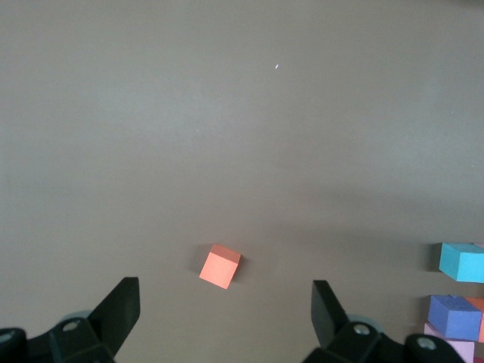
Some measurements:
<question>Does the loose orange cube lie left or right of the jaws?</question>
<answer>Left.</answer>
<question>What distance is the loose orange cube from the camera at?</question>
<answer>590 mm.</answer>
